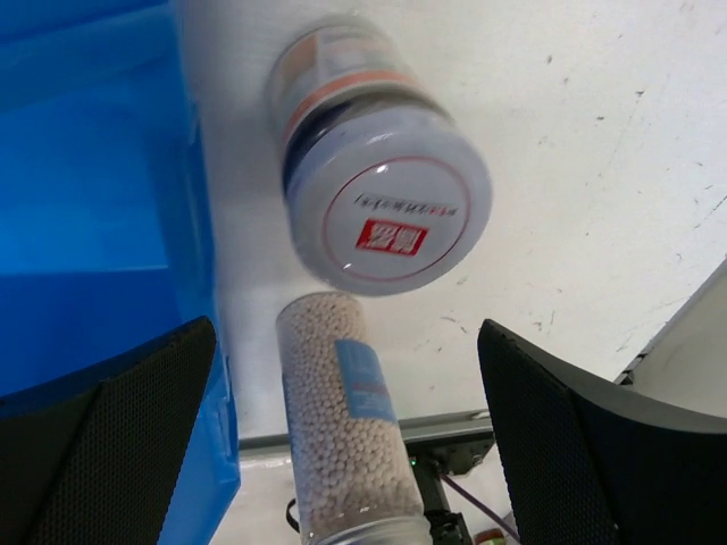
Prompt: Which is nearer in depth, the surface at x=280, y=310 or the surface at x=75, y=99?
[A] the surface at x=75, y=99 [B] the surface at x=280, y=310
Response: A

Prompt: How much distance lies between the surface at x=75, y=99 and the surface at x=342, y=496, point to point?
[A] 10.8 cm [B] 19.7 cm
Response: B

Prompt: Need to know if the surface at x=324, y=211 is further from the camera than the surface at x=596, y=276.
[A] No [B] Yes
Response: A

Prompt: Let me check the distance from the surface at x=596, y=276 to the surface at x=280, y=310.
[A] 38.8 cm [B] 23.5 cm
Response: B

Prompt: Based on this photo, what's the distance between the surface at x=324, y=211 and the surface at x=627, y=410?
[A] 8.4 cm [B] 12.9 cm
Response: A

